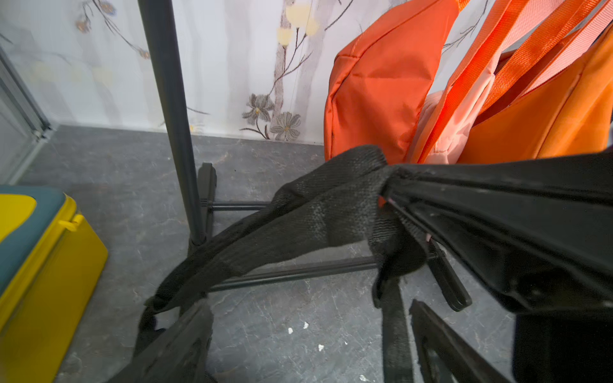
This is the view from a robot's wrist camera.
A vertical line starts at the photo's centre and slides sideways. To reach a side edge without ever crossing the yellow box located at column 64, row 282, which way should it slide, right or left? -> right
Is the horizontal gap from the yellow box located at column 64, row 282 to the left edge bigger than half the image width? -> no
